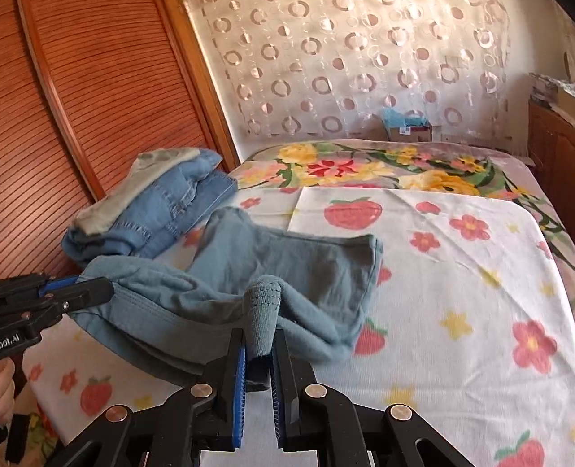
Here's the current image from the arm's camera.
Determine whether the spot at pixel 214,179 is located at a distance greater than 30 inches from the camera.
[A] Yes
[B] No
[B] No
Determine whether the spot at pixel 356,346 is located at a distance greater than 20 inches from the camera.
[A] No
[B] Yes
[A] No
Determine whether the spot at pixel 113,290 is located at a distance greater than 3 inches from the camera.
[A] No
[B] Yes
[B] Yes
Determine whether the spot at pixel 375,353 is located at a distance greater than 3 inches from the camera.
[A] No
[B] Yes
[B] Yes
Determine whether the spot at pixel 321,109 is located at a distance greater than 40 inches from the camera.
[A] Yes
[B] No
[A] Yes
Determine whether the spot at pixel 312,322 is located at a distance greater than 10 inches from the camera.
[A] No
[B] Yes
[A] No
